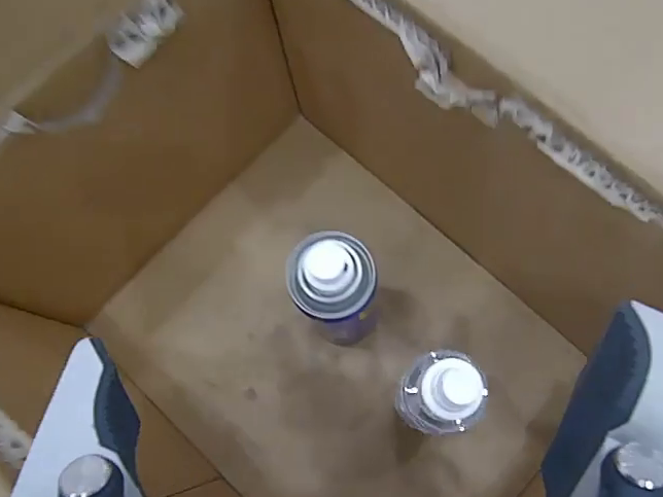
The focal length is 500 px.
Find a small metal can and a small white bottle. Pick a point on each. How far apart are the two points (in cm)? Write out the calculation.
Small metal can: pixel (332, 267), depth ~ 21.9 cm
Small white bottle: pixel (442, 391), depth ~ 19.9 cm
Difference across the image ~ 6.8 cm
Depth difference = 21.9 - 19.9 = 2.0 cm
Total distance = sqrt(difference across the image**2 + depth difference**2) = sqrt(6.8**2 + 2.0**2) = 7.1 cm
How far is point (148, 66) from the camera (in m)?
0.24
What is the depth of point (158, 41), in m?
0.23
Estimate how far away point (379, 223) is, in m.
0.35
